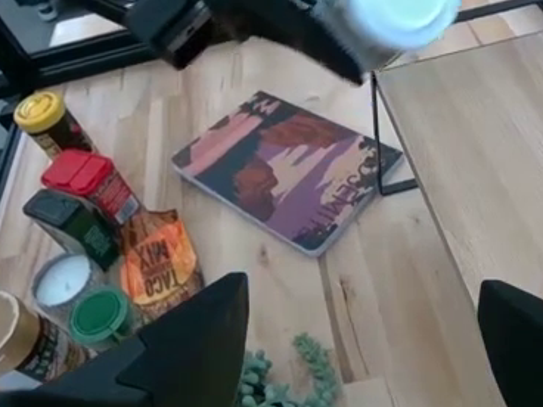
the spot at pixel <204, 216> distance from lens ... 0.515m
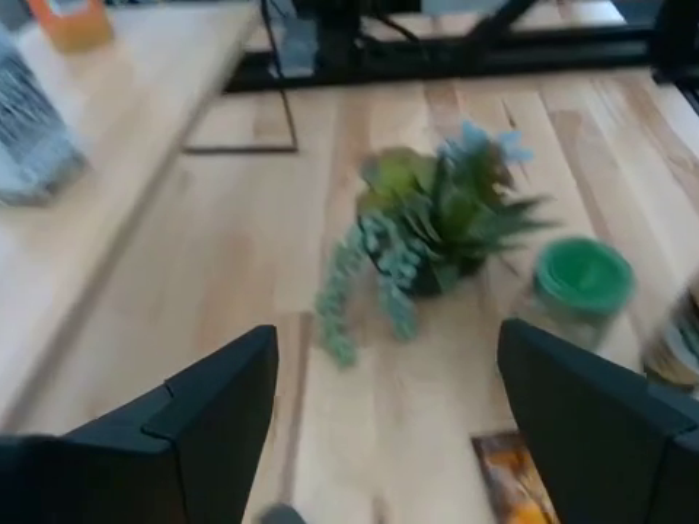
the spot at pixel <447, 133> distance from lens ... 0.486m
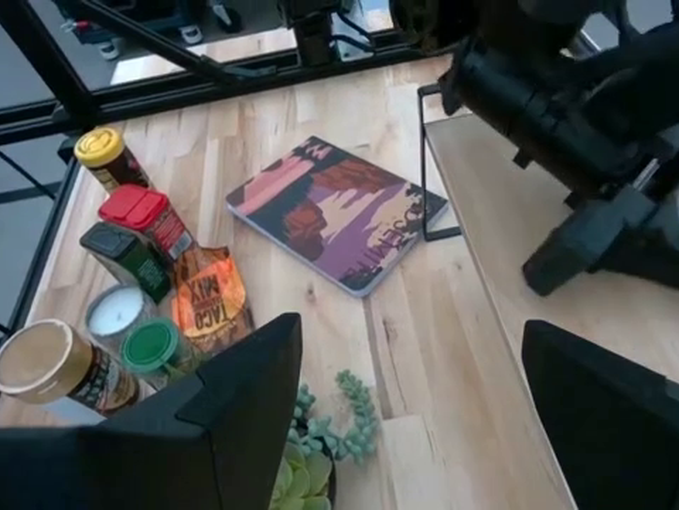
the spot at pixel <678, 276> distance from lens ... 0.234m
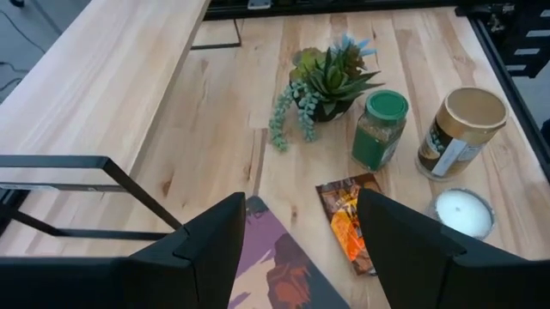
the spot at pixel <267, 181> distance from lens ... 0.389m
